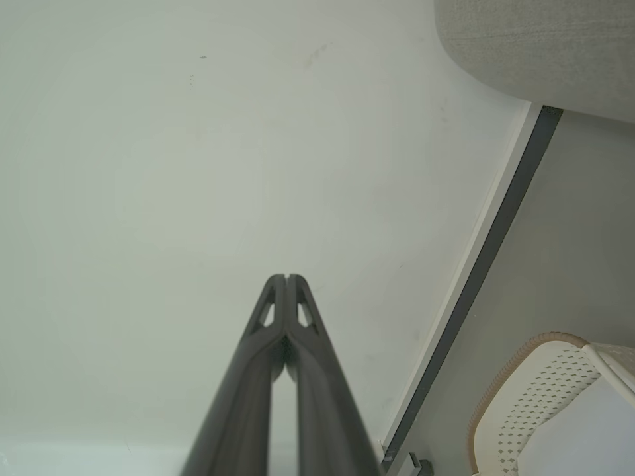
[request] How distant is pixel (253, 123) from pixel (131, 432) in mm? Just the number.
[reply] 917
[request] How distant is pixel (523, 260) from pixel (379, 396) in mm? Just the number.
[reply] 520
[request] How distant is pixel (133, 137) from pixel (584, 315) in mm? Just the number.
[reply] 755
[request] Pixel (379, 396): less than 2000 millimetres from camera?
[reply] Yes.
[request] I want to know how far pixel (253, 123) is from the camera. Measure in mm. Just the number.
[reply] 520
